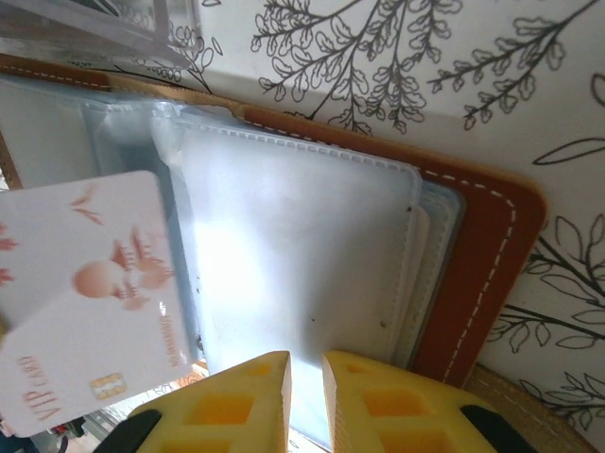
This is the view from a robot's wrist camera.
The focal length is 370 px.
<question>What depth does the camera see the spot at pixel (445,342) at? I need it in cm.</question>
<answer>7.4 cm.</answer>
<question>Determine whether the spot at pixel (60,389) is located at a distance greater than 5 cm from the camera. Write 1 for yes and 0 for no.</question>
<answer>1</answer>
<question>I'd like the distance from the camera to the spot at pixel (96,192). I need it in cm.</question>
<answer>8.0 cm.</answer>
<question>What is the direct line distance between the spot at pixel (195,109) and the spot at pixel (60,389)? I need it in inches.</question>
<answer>3.0 in.</answer>
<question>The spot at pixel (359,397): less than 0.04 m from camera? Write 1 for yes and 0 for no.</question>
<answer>0</answer>
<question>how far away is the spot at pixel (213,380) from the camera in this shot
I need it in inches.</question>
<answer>2.9 in.</answer>
